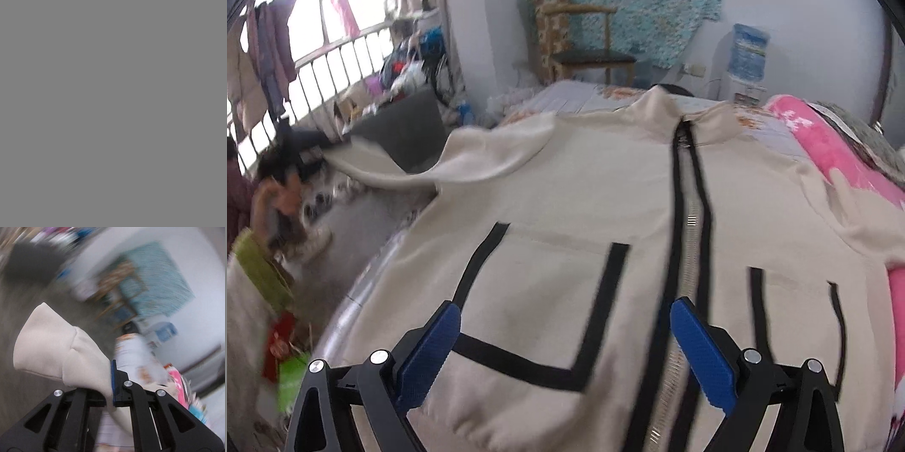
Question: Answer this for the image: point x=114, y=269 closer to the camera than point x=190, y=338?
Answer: yes

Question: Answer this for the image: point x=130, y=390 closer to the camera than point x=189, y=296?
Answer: yes

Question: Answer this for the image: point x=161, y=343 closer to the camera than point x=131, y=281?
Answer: no

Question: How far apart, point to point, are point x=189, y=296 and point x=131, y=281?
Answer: 1.17 m

